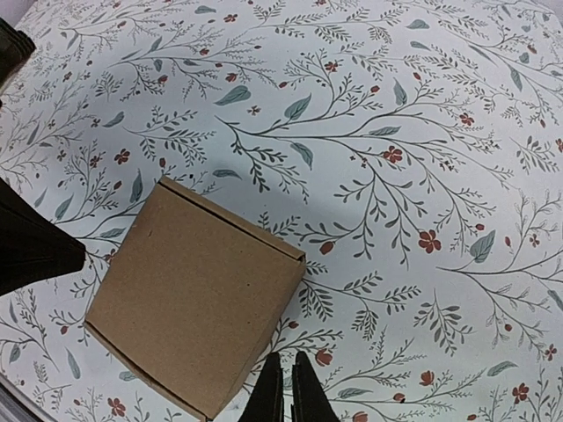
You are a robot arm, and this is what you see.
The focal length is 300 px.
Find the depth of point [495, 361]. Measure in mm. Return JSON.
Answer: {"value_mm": 175}
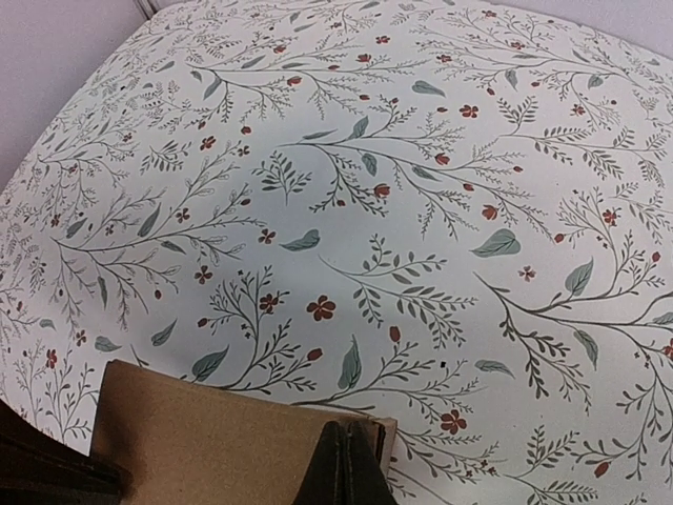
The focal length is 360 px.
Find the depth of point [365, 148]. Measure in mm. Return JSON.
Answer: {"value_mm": 272}
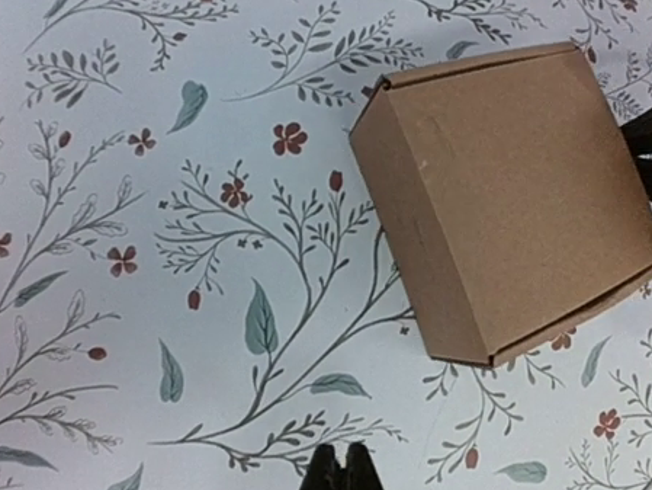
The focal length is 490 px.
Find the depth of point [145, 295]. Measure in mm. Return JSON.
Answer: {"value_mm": 204}
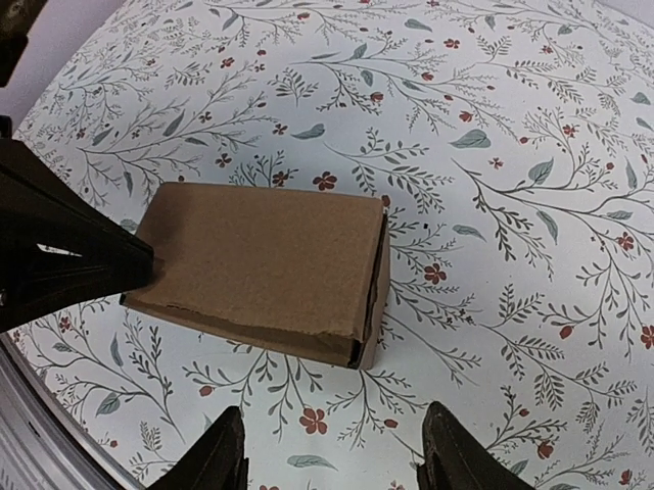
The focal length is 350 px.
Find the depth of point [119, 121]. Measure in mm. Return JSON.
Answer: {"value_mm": 334}
